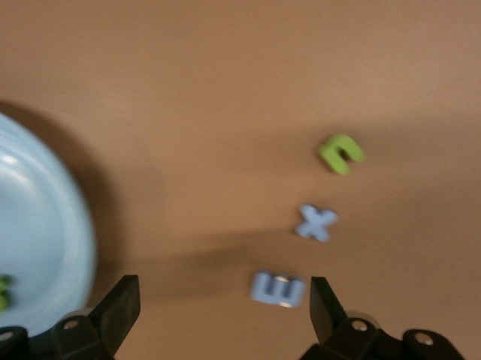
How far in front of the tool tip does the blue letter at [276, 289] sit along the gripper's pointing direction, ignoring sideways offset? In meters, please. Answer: 0.059 m
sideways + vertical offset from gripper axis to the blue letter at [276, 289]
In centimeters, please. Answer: right 3.7 cm and down 2.5 cm
